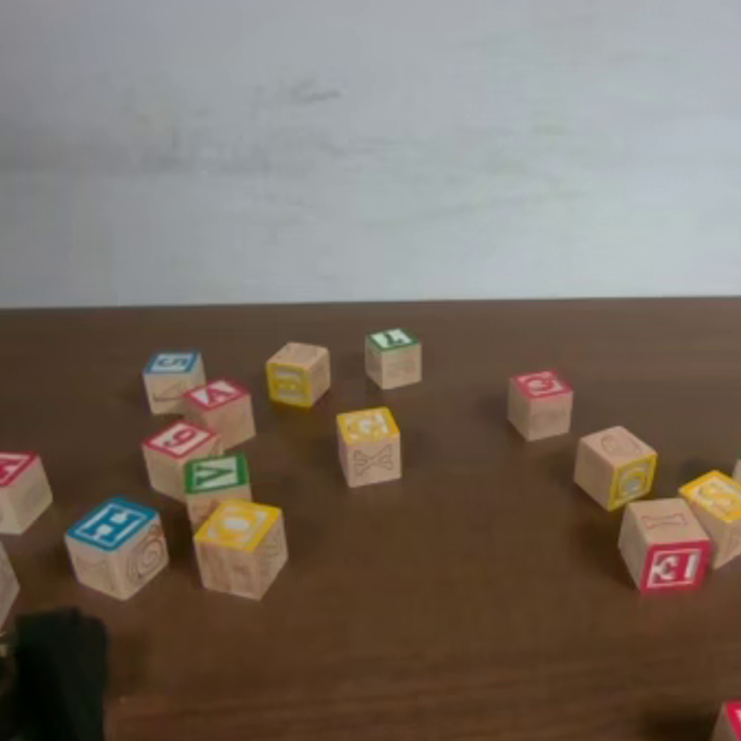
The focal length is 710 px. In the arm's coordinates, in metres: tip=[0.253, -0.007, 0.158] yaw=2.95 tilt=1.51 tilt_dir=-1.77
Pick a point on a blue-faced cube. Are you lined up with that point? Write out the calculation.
Blue-faced cube: pixel (173, 374)
Spot straight below the gripper: below the image
Gap right in the image ≈ -0.174 m
Gap up in the image ≈ 0.330 m
Image right, in the arm's axes = (cos(yaw), sin(yaw)) = (cos(2.95), sin(2.95)) = (-0.982, 0.190)
Image up, in the arm's axes = (-sin(yaw), cos(yaw)) = (-0.190, -0.982)
Move = gap right × image right + gap up × image up = -0.174 × (-0.982, 0.190) + 0.330 × (-0.190, -0.982) = (0.108, -0.357) m
Target = tip + move = (0.253, -0.007) + (0.108, -0.357) = (0.361, -0.364) m
Distance to move = √(0.108² + (-0.357)²) = 0.373 m
Lined up (within 0.02 m)? 0.373 ≥ 0.02, so no
